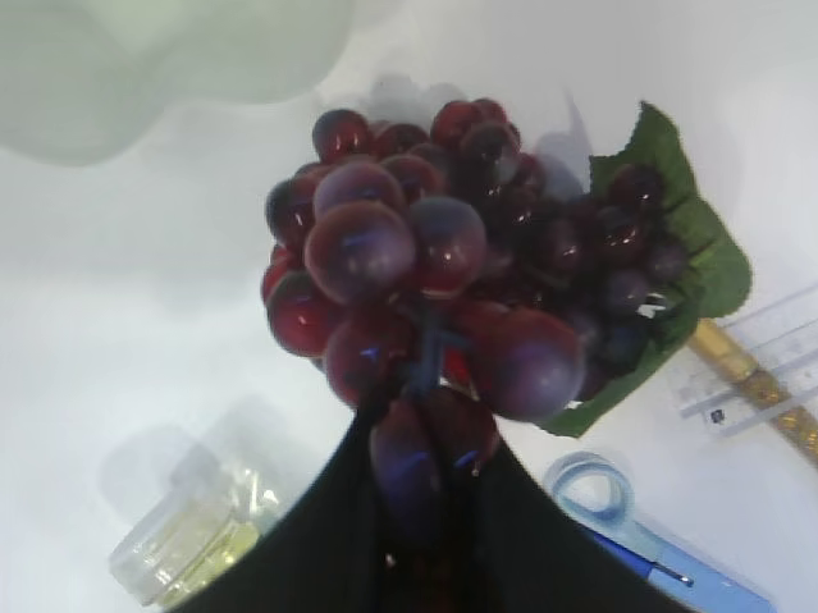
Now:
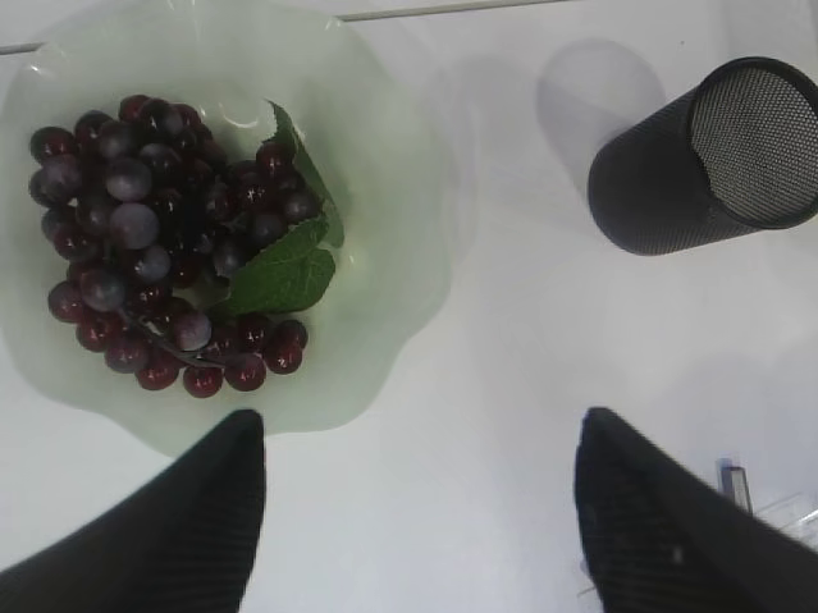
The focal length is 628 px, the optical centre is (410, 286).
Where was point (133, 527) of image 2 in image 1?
on the gripper
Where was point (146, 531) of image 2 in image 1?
on the gripper
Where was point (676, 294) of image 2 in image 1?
out of view
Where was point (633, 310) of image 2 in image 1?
out of view
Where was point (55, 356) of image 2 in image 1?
out of view
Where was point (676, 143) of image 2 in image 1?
out of view
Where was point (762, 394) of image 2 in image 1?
out of view
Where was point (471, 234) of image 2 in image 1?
out of view
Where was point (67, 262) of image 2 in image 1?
out of view
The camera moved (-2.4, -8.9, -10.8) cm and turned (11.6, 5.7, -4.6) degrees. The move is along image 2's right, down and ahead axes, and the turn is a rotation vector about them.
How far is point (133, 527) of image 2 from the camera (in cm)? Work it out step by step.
In image 1: it moves with the camera, so can't triangulate
Depth by eye ≈ 7.9 cm
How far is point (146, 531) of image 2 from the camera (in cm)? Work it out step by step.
In image 1: it moves with the camera, so can't triangulate
Depth by eye ≈ 7.8 cm
